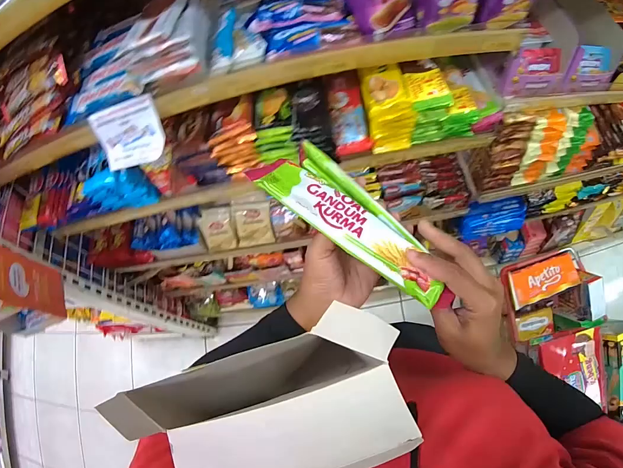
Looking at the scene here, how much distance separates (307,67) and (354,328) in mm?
301

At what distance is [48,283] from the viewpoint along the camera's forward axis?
0.555 m

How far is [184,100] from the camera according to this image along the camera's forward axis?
1.329 feet

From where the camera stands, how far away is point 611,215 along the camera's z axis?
3.256 feet

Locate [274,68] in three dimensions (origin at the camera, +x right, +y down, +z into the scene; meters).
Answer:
(-0.045, -0.188, 0.383)

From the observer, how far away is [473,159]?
0.667 m

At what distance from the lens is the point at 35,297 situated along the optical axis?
0.509 m

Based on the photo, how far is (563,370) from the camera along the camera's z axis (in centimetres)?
53.8

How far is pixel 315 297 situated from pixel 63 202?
607 mm

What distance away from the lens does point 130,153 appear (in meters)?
0.424

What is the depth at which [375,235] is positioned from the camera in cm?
29.6

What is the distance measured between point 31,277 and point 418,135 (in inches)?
28.01

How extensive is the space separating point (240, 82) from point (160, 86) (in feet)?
0.323

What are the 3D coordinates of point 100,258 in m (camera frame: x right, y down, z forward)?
(-0.548, 0.072, 0.824)

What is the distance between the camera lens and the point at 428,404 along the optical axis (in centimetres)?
24.5

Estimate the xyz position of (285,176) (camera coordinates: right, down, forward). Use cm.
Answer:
(-2.3, -5.1, 32.3)
